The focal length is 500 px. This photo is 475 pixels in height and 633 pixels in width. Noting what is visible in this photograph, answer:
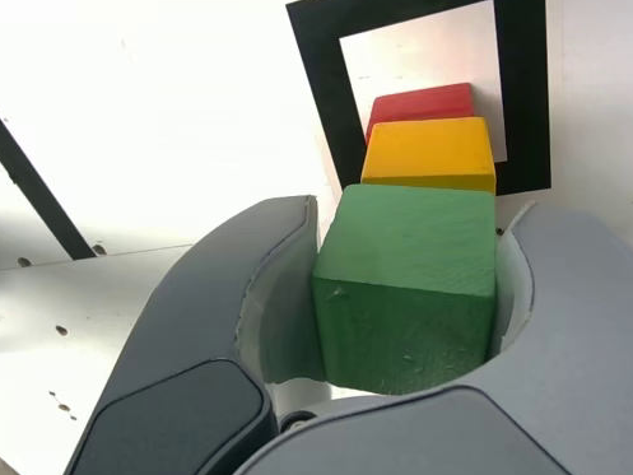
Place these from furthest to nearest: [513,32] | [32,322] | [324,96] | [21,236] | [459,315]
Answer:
[32,322]
[21,236]
[324,96]
[513,32]
[459,315]

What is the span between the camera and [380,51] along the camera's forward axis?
0.209 metres

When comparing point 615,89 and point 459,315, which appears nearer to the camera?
point 459,315

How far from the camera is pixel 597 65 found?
196 mm

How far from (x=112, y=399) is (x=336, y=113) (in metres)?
0.181

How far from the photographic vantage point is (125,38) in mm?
226

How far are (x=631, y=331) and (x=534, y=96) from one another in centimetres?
16.6

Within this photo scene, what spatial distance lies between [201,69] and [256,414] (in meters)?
0.195

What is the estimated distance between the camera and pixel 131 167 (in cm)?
26.9

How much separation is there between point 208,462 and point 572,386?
0.152 ft

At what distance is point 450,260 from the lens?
104mm

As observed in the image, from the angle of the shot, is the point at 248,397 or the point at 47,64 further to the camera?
the point at 47,64

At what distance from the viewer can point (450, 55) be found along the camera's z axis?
0.204 meters

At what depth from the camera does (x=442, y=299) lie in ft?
0.327

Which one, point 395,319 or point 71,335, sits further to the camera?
point 71,335

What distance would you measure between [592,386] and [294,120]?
0.638 ft

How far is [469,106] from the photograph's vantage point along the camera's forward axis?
0.641 ft

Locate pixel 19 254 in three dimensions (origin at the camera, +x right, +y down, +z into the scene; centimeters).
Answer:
(-19.8, 1.1, 33.0)

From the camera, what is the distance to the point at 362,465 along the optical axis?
5.5 centimetres

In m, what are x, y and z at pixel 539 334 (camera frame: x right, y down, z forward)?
(0.031, 0.013, 0.068)

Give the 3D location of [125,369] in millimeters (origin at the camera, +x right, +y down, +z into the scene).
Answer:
(-29, 20, 76)

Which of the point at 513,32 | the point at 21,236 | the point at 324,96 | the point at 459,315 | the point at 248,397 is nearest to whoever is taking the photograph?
the point at 248,397

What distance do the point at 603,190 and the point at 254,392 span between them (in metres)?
0.215
